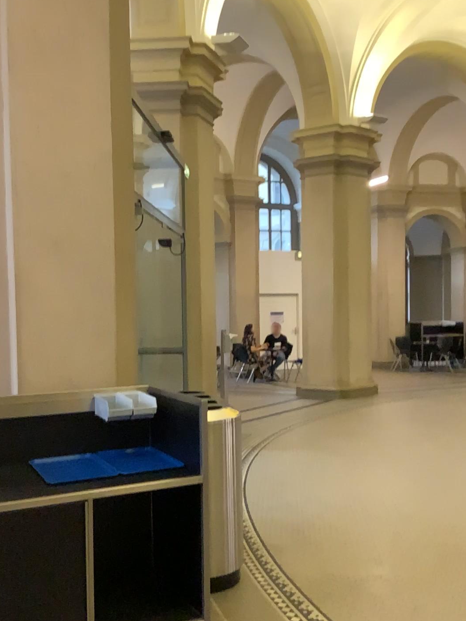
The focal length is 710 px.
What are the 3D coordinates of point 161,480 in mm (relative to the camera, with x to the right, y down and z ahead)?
(-320, 757, 3114)

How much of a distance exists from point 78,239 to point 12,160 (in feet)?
1.72

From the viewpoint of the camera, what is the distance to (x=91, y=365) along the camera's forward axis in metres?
3.85

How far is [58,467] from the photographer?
331cm

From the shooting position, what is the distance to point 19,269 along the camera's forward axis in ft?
12.2

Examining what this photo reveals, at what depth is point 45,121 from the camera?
3.71 m

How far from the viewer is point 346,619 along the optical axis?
3515mm

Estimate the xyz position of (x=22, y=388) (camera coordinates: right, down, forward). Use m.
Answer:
(-1.10, 0.41, 3.69)

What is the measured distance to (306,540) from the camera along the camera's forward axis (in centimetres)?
466

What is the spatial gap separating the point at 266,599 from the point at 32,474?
1475 millimetres

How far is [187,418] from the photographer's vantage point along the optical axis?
334 cm

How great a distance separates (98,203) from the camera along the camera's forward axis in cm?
385

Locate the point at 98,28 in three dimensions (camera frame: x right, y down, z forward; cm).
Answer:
(-72, -151, 384)

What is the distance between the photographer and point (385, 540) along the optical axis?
4.63 meters
